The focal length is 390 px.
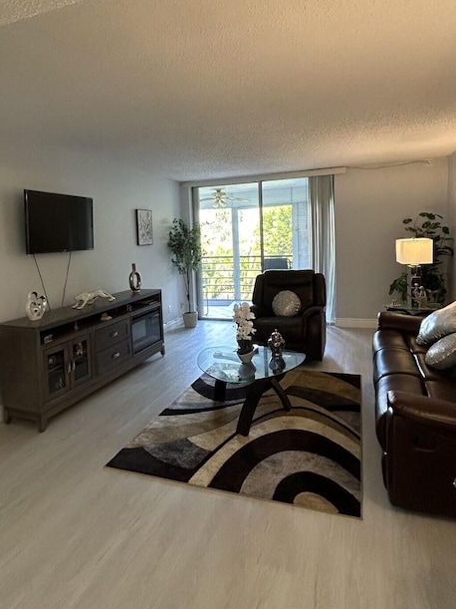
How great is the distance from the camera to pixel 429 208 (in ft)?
17.7

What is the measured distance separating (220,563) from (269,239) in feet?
16.5

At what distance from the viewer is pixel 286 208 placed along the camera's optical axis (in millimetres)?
6106

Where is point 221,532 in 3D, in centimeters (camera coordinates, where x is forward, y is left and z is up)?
(201, 4, -110)

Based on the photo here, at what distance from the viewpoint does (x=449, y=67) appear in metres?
2.19

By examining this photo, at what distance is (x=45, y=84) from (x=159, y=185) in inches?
142

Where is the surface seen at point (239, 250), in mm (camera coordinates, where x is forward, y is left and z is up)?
(6549, -175, 931)

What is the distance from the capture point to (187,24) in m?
1.54

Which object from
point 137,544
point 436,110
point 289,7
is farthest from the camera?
point 436,110

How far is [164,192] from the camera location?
5802mm

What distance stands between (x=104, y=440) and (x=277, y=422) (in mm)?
1283

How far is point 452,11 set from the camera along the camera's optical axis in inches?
62.8

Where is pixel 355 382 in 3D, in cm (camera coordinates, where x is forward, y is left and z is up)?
(382, -118, -71)

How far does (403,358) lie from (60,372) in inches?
108

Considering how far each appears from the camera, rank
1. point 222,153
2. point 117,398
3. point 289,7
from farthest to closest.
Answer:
point 222,153
point 117,398
point 289,7

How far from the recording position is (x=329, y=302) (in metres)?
6.12

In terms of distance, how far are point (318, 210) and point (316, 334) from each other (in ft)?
7.81

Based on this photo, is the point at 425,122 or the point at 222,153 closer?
the point at 425,122

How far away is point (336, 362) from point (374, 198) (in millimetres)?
2587

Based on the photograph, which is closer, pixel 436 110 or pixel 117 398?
pixel 436 110

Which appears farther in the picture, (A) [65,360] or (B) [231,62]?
(A) [65,360]

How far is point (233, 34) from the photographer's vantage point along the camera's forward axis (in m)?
1.66

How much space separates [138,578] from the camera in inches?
68.8
